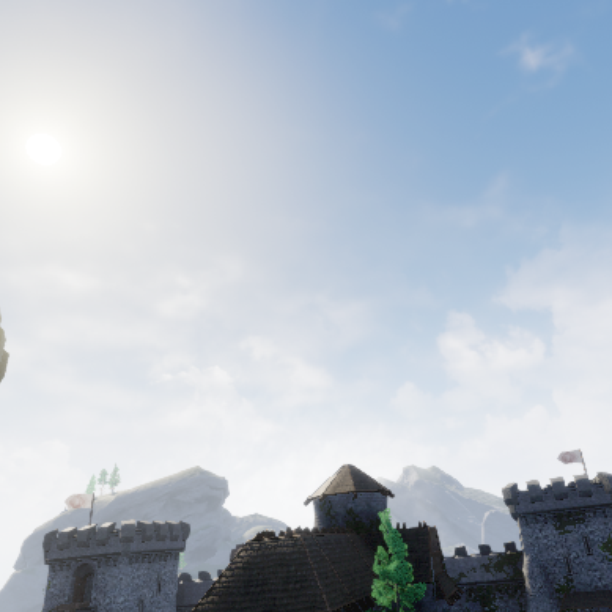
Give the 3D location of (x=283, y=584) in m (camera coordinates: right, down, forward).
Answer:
(-0.79, 12.97, 23.62)

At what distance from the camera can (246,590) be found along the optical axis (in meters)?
24.1

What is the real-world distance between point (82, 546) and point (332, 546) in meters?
41.7

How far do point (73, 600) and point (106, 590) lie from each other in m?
4.39

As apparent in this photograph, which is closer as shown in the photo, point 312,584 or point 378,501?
point 312,584

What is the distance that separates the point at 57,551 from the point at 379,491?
4238 cm

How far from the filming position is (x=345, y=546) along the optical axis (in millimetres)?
29721

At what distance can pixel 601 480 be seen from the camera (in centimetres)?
4994

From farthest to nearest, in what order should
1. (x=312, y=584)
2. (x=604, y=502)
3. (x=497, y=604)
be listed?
1. (x=497, y=604)
2. (x=604, y=502)
3. (x=312, y=584)

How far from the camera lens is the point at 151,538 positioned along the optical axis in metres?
59.9

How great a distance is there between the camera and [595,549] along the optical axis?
4828cm

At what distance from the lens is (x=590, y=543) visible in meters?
48.6

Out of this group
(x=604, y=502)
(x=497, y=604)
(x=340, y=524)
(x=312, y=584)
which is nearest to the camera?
(x=312, y=584)

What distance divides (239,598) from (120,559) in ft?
129

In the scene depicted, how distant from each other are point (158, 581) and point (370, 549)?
3765 centimetres

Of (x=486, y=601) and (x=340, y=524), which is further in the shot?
(x=486, y=601)

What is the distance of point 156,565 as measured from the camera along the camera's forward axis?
6093 cm

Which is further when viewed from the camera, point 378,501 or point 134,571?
point 134,571

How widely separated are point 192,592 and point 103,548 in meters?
15.4

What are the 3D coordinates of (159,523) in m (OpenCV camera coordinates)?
(-16.50, 25.71, 61.91)

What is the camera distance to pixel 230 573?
2527 cm

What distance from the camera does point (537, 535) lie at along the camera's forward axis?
5089cm

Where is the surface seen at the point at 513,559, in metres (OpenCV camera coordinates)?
(23.38, 28.22, 53.11)
